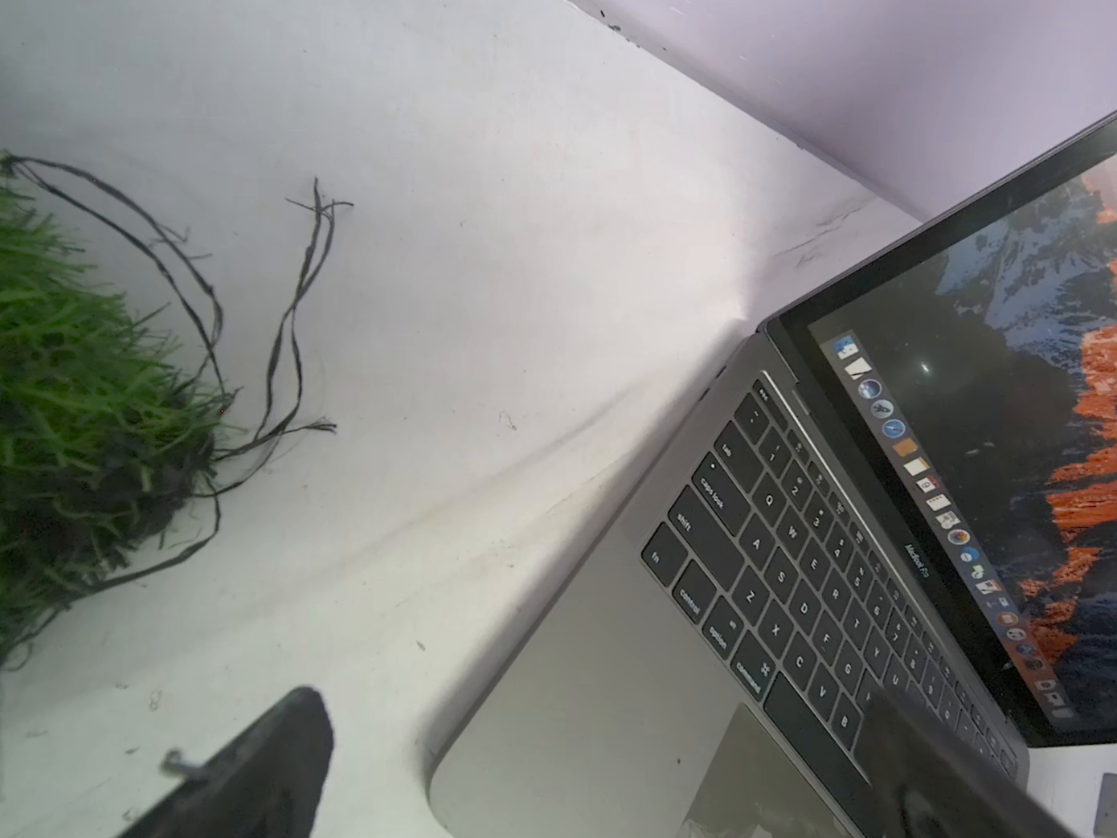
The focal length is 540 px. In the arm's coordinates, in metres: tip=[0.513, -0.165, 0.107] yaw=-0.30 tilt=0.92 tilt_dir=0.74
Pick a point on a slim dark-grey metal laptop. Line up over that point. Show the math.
Slim dark-grey metal laptop: at (595, 730)
Spot straight below the gripper: (450, 663)
Gap right in the picture ≈ 0.050 m
Gap up in the picture ≈ -0.022 m
Picture right, in the arm's axes = (cos(yaw), sin(yaw)) = (cos(-0.30), sin(-0.30)) = (0.955, -0.296)
Picture up, in the arm's axes = (-sin(yaw), cos(yaw)) = (0.296, 0.955)
Move = gap right × picture right + gap up × picture up = 0.050 × (0.955, -0.296) + (-0.022) × (0.296, 0.955) = (0.041, -0.036) m
Goal = tip + move = (0.513, -0.165) + (0.041, -0.036) = (0.554, -0.201) m
Distance to move = √(0.041² + (-0.036)²) = 0.055 m
Lined up before moving (within 0.02 m)? 0.055 ≥ 0.02, so no
